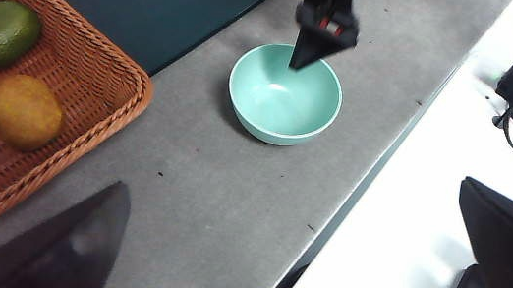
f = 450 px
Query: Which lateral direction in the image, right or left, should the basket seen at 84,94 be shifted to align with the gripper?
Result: right
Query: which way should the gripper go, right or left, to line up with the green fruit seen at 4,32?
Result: left
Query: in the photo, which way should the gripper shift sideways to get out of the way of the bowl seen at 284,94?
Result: right
